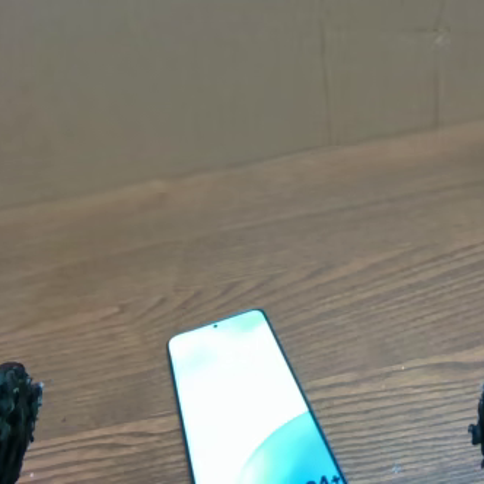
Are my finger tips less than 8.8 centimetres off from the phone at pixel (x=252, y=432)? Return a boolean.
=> false
